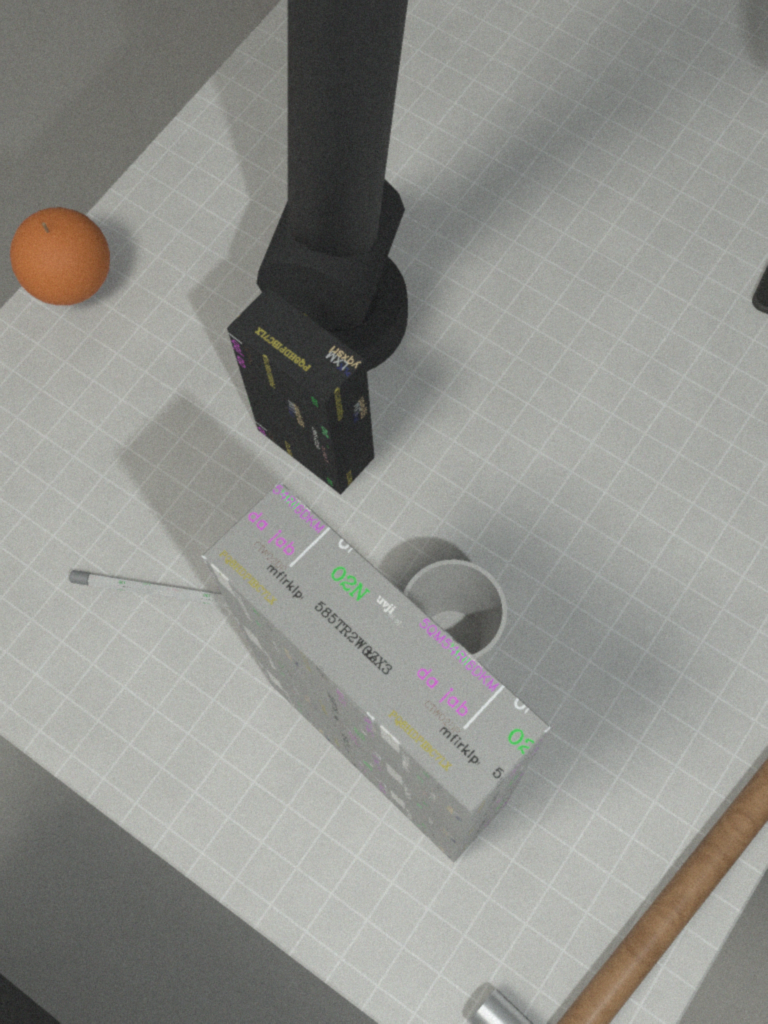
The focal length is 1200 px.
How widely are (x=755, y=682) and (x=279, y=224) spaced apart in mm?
467

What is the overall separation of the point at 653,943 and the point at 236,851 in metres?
0.282

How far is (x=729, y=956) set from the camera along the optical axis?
1.644 m

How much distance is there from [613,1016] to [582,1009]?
2.1 centimetres

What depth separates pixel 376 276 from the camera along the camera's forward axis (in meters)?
0.846

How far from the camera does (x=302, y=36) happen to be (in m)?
0.626

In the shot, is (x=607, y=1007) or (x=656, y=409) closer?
(x=607, y=1007)

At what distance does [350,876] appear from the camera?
0.811m

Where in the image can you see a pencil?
[147,588]

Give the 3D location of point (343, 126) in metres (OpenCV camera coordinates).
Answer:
(-0.023, -0.219, 0.681)

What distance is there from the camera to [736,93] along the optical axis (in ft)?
3.369

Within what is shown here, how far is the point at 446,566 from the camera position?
803 millimetres

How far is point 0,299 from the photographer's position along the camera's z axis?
2037 mm

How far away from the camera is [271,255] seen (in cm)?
82.9

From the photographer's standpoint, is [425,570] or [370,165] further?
[425,570]

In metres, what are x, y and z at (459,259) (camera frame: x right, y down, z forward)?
(0.062, -0.206, 0.977)

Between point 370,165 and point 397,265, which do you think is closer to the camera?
point 370,165

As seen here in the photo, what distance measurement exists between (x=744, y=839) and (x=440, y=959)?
21.5 centimetres
